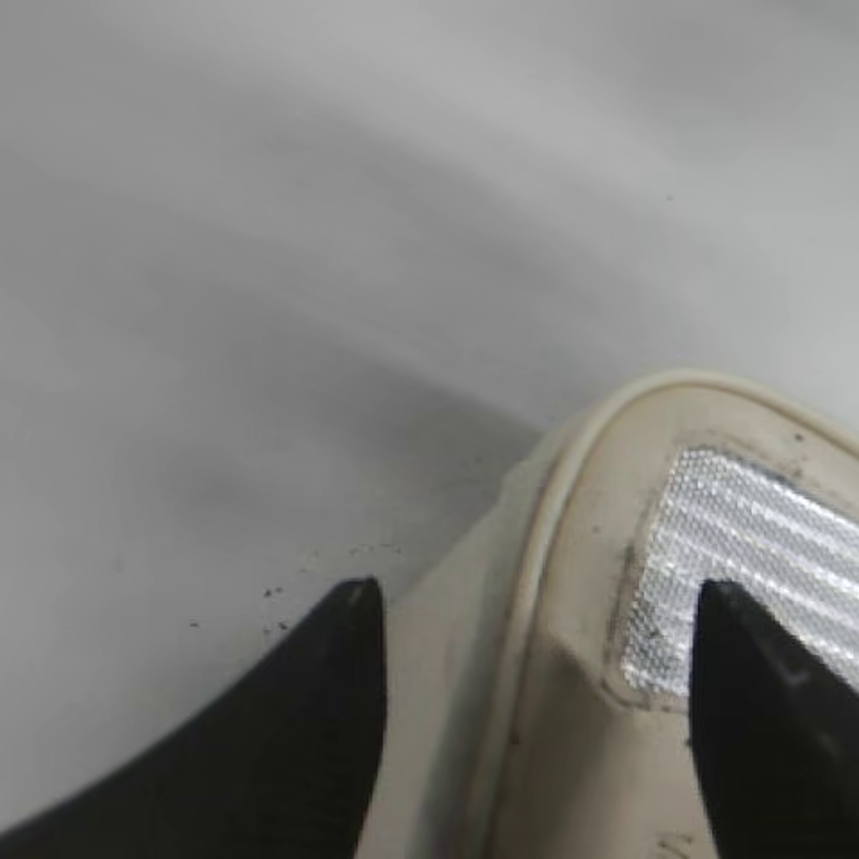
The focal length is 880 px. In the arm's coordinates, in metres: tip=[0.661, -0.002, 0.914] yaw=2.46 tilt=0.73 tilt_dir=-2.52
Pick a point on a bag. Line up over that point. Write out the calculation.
Bag: at (573, 519)
Where the gripper would land: (514, 664)
Error right in the picture ≈ 0.010 m
Error up in the picture ≈ 0.024 m
Picture right, in the arm's axes = (cos(yaw), sin(yaw)) = (cos(2.46), sin(2.46)) = (-0.777, 0.630)
Picture up, in the arm's axes = (-sin(yaw), cos(yaw)) = (-0.630, -0.777)
Move = error right · picture right + error up · picture up = 0.010 · (-0.777, 0.630) + 0.024 · (-0.630, -0.777) = (-0.023, -0.012) m
Target = tip + move = (0.661, -0.002) + (-0.023, -0.012) = (0.638, -0.014) m
Distance to move = √((-0.023)² + (-0.012)²) = 0.026 m
Lined up before moving (within 0.02 m)? 0.026 ≥ 0.02, so no
